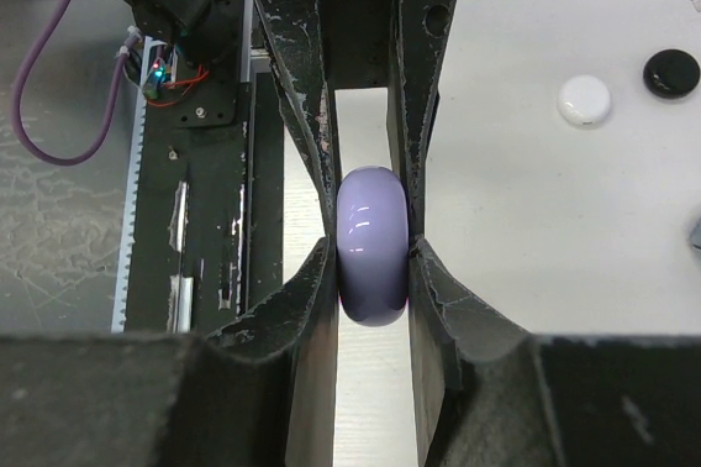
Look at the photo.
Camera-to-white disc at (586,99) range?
Maybe 454 millimeters.
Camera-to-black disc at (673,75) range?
Maybe 450 millimeters.
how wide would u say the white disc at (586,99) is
That'd be about 47 millimeters.
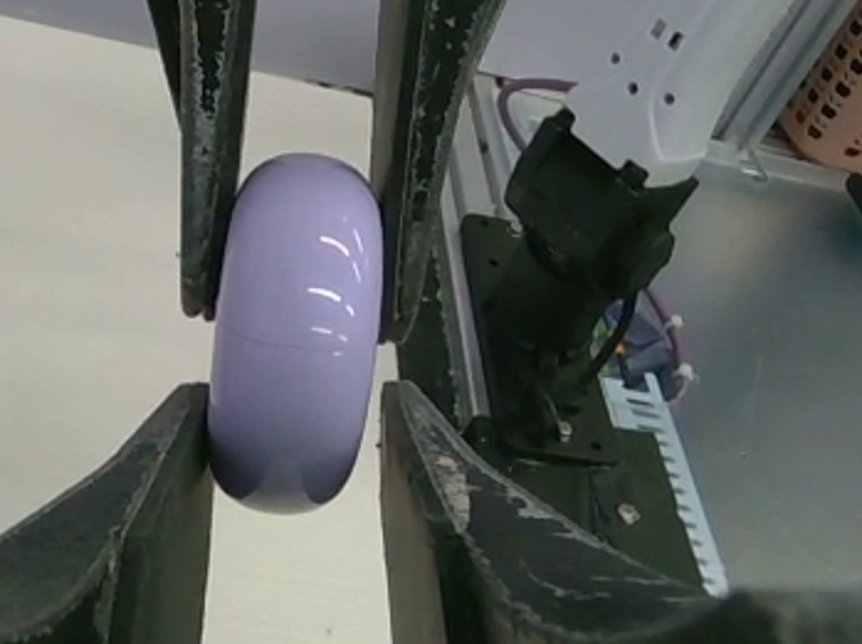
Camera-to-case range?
Maybe 113 millimeters.
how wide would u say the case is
That'd be about 20 millimeters.
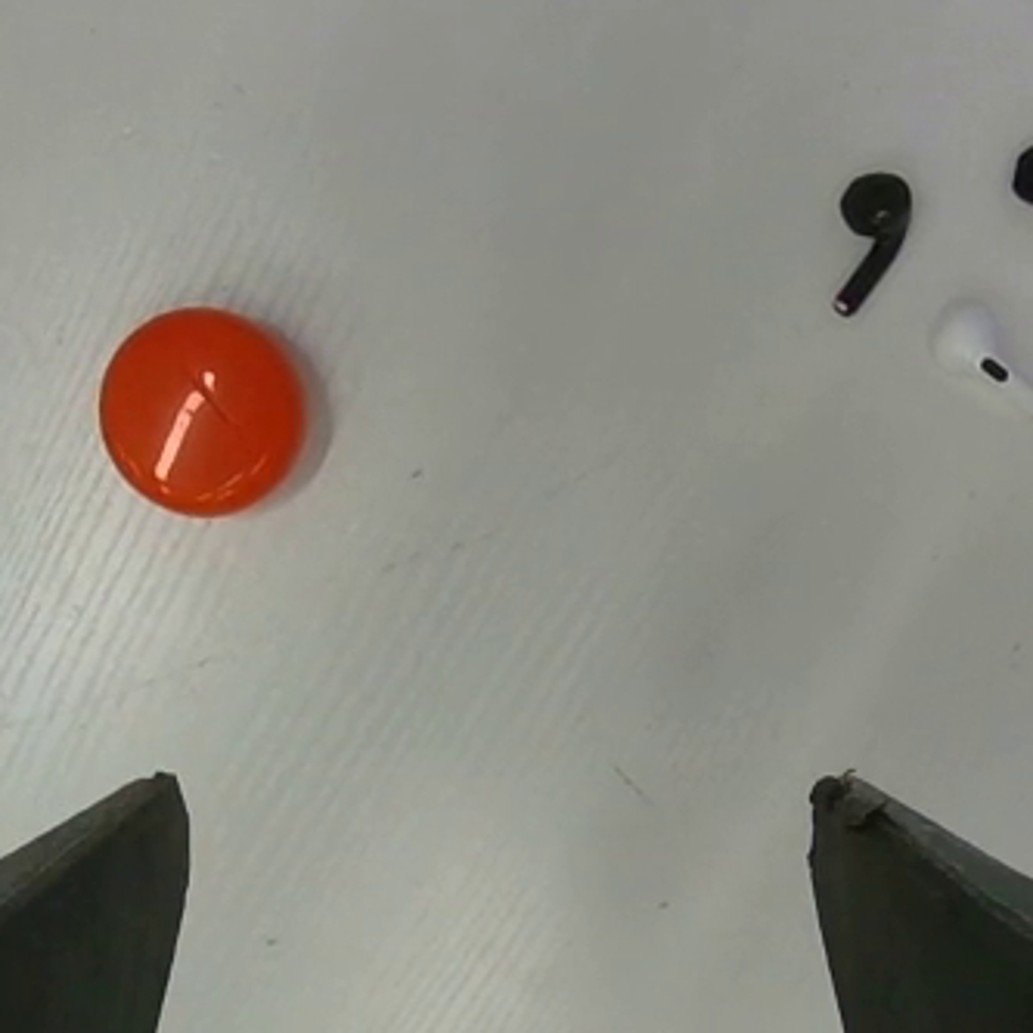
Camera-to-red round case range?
Maybe 282 millimeters.
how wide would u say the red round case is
That'd be about 50 millimeters.
